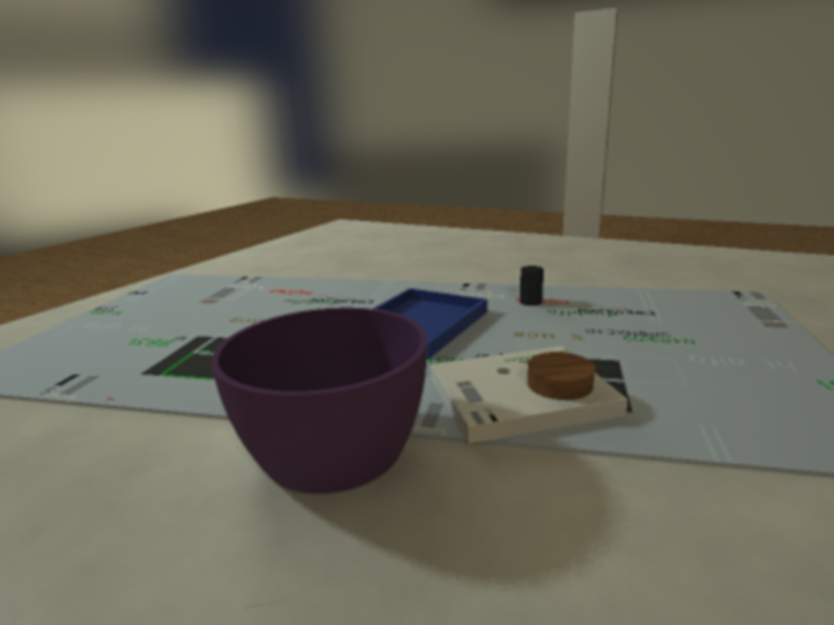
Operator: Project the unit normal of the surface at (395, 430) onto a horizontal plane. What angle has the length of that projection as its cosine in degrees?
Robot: 15
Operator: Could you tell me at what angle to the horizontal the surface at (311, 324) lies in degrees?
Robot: 87
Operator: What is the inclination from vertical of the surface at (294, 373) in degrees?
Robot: 15
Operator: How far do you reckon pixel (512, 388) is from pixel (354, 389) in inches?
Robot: 5.0
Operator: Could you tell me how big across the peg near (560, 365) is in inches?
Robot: 1.5
